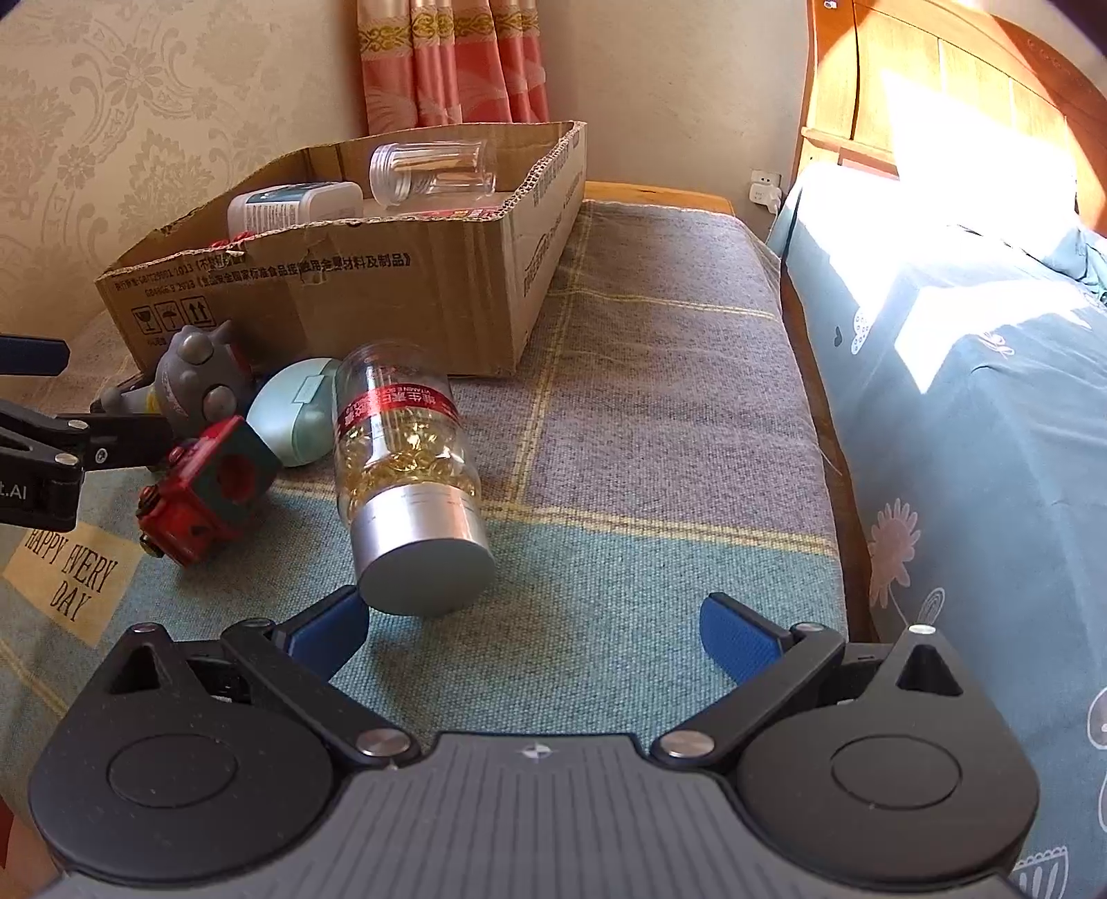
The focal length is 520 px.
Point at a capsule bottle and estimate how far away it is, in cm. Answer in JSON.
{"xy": [405, 477], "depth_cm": 14.2}
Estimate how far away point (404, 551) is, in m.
0.127
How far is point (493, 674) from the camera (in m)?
0.144
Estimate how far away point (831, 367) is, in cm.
81.4
